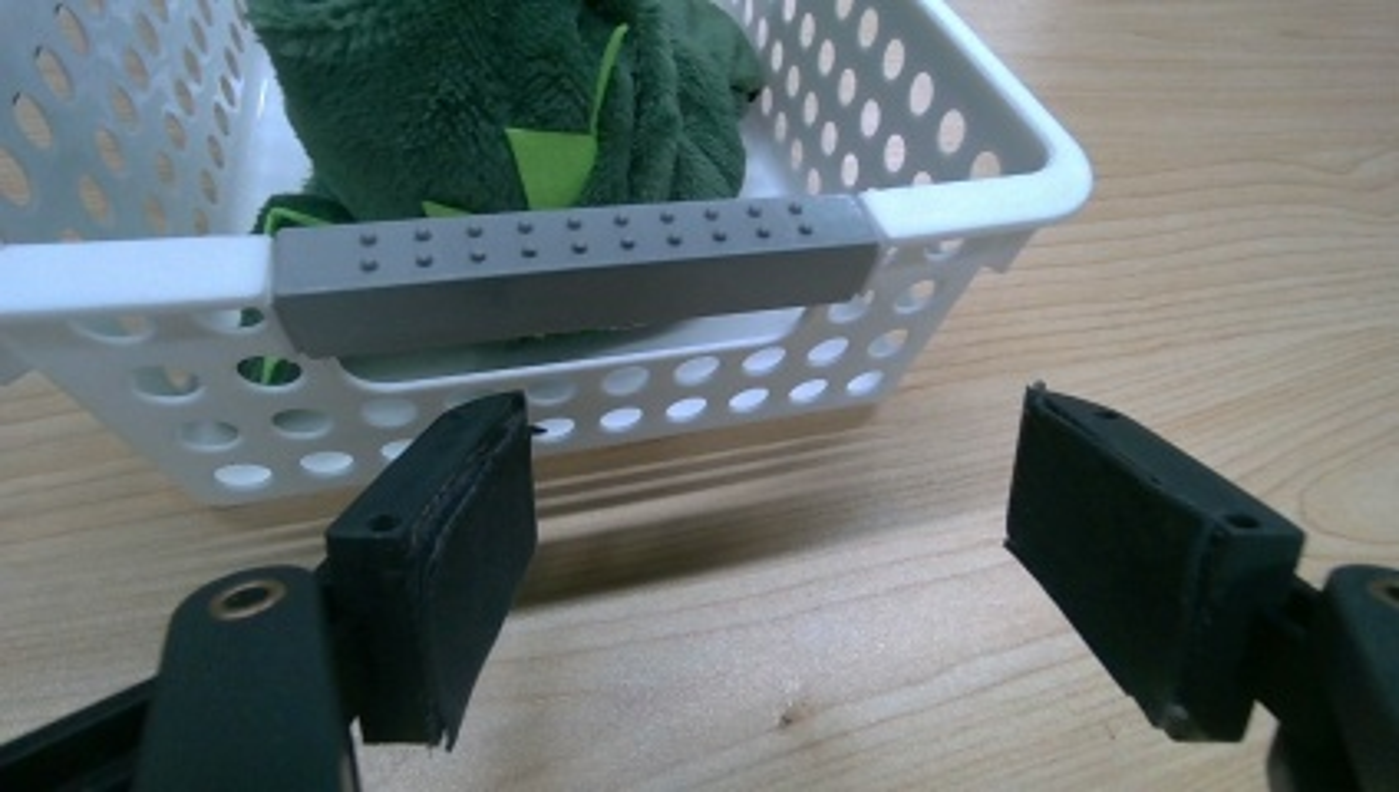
Measured across, the grey handle comes to 0.6 inches.
Relative to the camera, the grey handle sits at a depth of 3.6 inches.
The span of the grey handle along its longest direction is 3.1 inches.
